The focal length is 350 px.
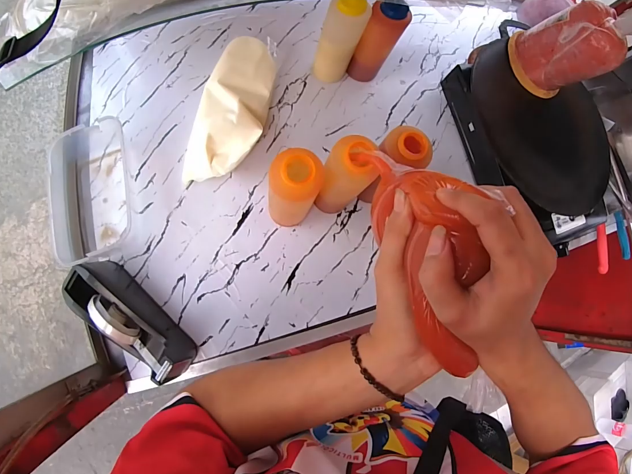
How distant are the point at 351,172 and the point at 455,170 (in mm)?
309

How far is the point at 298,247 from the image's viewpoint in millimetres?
530

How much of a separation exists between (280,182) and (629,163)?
3.171 ft

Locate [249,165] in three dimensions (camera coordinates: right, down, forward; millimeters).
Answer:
(-106, -111, 538)

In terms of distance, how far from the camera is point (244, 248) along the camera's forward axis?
0.52 metres

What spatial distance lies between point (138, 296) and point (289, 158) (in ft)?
1.06

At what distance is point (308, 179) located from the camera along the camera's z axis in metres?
0.36

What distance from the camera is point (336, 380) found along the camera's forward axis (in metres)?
0.26

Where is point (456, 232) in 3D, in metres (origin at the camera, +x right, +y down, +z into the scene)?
(0.087, -0.004, 0.208)

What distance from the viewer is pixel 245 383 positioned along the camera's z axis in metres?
0.29

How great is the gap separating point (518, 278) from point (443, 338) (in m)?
0.07

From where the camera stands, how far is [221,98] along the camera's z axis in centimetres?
48.5

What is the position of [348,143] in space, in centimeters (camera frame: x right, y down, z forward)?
(3.3, -10.1, 36.9)

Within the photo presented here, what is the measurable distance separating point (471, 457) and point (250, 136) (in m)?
0.49

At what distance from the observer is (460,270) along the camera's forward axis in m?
0.20

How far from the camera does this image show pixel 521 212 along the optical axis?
0.629ft

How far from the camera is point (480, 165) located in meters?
0.56
